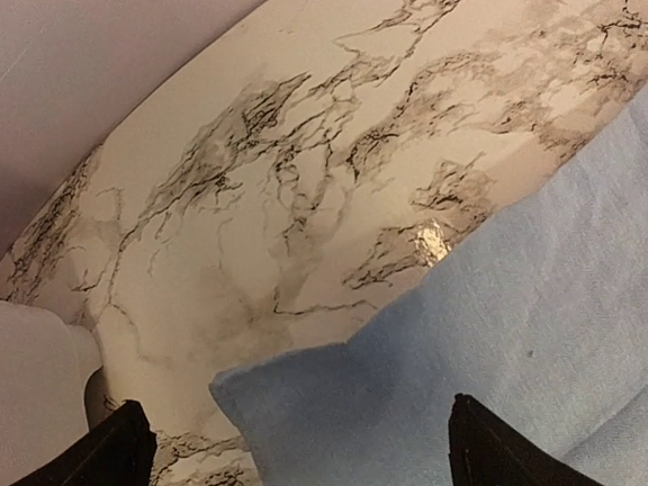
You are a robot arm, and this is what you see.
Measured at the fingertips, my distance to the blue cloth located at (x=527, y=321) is 91 mm.
